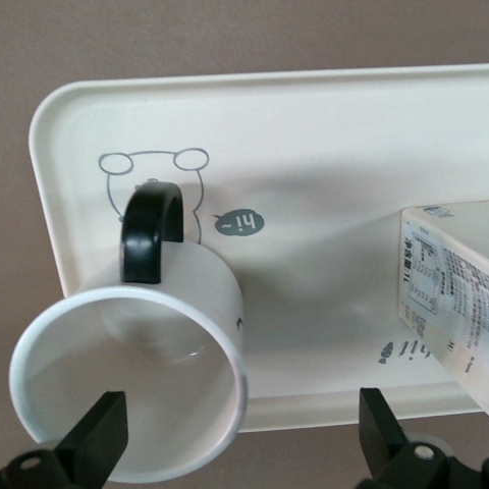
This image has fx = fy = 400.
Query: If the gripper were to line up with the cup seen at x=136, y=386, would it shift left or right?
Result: Left
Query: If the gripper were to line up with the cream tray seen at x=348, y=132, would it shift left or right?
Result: Right
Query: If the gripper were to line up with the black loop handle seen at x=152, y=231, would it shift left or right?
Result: Left
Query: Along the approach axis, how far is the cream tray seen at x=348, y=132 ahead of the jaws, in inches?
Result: Approximately 2.5 in
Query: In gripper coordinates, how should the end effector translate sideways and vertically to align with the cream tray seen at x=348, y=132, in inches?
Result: Right: 2.1 in, up: 4.8 in
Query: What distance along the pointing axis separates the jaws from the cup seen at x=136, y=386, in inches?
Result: Approximately 2.2 in
